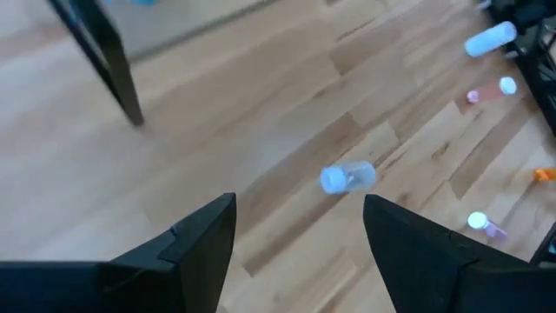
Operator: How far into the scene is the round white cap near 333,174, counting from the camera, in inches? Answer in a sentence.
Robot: Relative to the camera, the round white cap near 333,174 sits at a depth of 13.3 in.
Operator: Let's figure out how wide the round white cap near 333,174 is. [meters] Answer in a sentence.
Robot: Side to side, the width of the round white cap near 333,174 is about 0.032 m.
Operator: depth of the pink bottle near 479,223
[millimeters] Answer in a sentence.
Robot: The camera is separated from the pink bottle near 479,223 by 430 mm.
